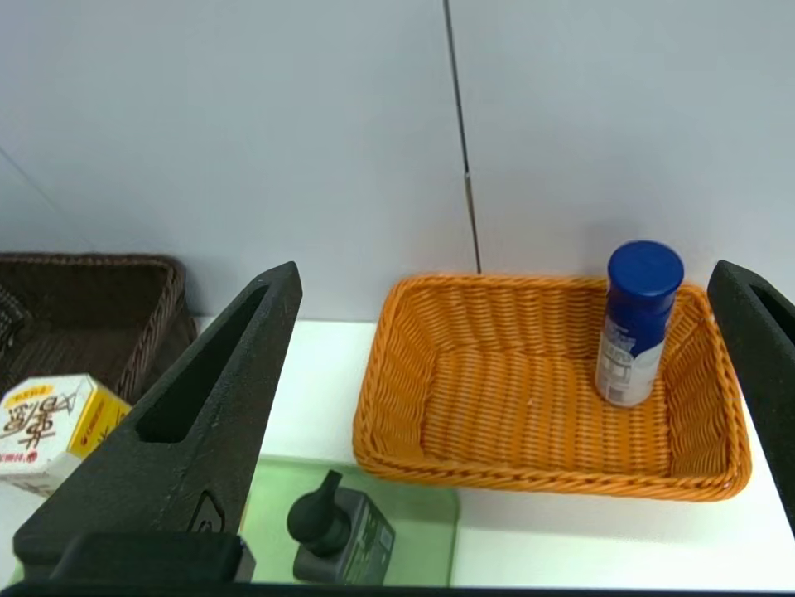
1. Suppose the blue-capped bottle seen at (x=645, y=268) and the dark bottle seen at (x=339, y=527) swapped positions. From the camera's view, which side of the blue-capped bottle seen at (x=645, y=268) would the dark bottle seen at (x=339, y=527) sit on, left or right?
right
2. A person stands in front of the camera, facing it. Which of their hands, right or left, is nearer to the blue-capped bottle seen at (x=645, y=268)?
left
